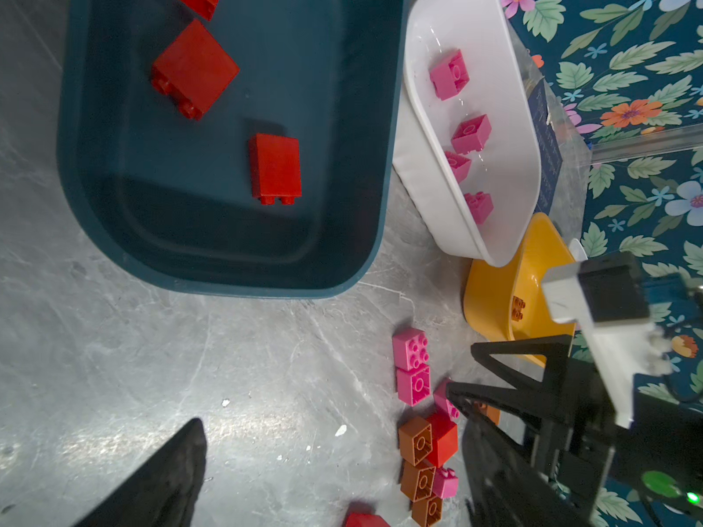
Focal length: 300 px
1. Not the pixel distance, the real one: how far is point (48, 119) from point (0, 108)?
Roughly 1.6 cm in a straight line.
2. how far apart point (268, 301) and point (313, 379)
Approximately 7.8 cm.
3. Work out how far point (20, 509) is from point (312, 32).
About 32.8 cm.
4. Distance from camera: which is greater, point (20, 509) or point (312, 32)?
Point (312, 32) sits farther back.
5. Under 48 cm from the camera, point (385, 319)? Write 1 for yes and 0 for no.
1
